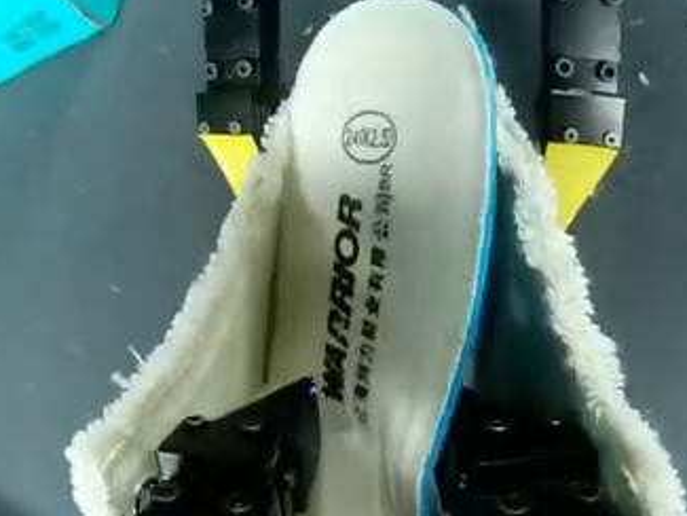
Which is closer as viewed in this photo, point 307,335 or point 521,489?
point 521,489

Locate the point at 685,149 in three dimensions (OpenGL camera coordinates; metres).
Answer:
(0.125, 0.038, -0.125)

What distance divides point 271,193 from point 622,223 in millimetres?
114

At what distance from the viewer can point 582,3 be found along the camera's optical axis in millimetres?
88

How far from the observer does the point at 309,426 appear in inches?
3.85

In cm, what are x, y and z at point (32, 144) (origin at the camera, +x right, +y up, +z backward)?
(-18.6, 6.2, -21.2)

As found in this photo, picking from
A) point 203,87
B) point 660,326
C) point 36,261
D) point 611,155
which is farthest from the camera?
point 36,261

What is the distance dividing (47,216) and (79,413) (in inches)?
4.03

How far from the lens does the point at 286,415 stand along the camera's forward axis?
0.299 ft

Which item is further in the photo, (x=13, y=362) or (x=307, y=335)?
(x=13, y=362)

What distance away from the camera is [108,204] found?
0.188 m

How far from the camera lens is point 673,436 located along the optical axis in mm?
117

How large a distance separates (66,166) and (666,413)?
0.947 feet

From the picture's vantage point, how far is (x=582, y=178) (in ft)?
0.331

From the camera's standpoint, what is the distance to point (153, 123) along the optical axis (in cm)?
18.5

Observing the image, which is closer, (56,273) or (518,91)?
(518,91)

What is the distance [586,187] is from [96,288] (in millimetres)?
199

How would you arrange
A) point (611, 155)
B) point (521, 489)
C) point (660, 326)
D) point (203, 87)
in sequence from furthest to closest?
1. point (203, 87)
2. point (660, 326)
3. point (611, 155)
4. point (521, 489)

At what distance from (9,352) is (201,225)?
0.159 meters

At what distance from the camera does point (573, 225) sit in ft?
0.442

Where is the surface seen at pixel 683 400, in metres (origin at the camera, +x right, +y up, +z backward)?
(0.118, -0.053, -0.118)

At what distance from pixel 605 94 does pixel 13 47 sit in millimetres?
302

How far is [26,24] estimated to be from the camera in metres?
0.178
